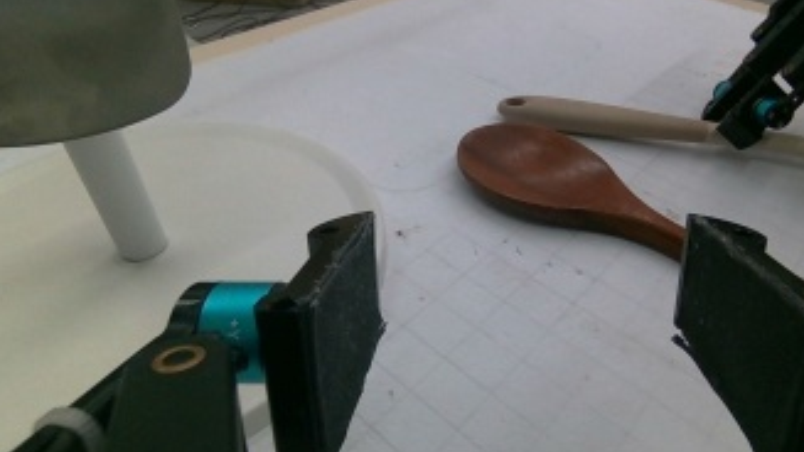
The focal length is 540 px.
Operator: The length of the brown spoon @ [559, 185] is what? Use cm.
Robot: Looks like 10.4 centimetres.
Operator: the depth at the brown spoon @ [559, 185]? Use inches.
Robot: Roughly 11.1 inches from the viewpoint.
